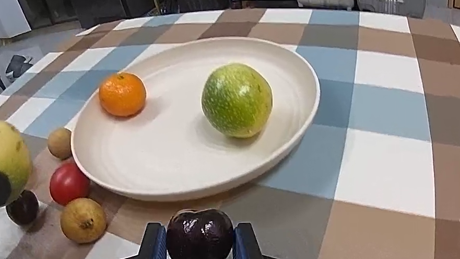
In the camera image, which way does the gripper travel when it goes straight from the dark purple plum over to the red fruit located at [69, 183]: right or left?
left
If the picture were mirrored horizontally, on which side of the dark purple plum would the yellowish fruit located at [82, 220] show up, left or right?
right
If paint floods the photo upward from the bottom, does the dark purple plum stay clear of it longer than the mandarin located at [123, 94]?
no
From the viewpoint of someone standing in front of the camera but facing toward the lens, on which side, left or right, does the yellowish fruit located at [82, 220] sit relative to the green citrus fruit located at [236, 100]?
right
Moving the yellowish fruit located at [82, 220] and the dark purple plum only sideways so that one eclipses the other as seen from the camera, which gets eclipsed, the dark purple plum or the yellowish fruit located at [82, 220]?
the yellowish fruit
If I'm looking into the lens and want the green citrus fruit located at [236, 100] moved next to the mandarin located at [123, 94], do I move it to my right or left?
right
